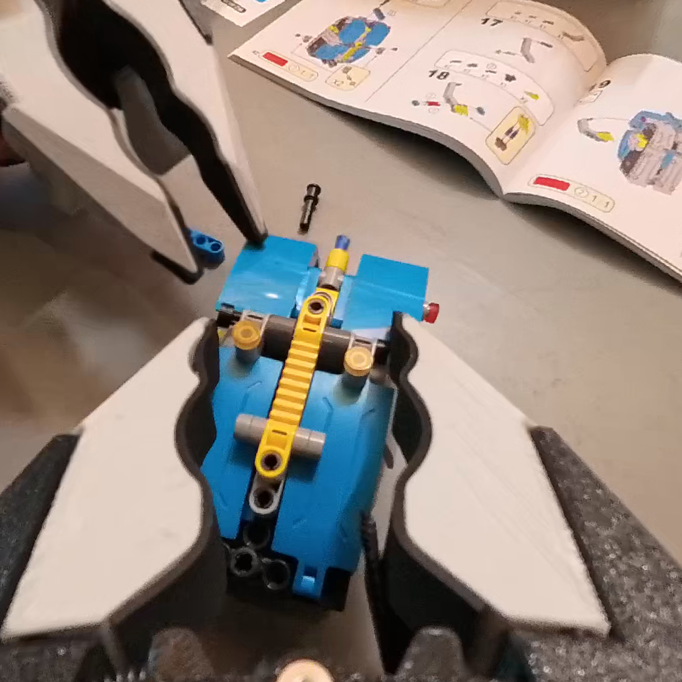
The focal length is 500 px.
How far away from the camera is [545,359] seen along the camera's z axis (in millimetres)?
218

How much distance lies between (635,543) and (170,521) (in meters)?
0.07

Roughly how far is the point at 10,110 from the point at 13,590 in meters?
0.12

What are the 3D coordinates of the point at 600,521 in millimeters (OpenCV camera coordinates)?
(38, 27, 75)

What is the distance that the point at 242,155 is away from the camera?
172 millimetres

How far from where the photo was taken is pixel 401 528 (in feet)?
0.24

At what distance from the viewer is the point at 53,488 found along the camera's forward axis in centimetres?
7.6

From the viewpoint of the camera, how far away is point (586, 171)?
0.836 ft

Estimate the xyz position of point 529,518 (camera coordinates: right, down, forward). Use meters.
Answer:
(0.028, 0.027, 0.075)

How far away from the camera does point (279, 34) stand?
316 mm

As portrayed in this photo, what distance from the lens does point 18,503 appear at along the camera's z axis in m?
0.07

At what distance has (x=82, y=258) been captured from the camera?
0.23 meters

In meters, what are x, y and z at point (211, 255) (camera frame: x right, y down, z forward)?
(-0.061, -0.038, 0.229)

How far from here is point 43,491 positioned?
75 millimetres
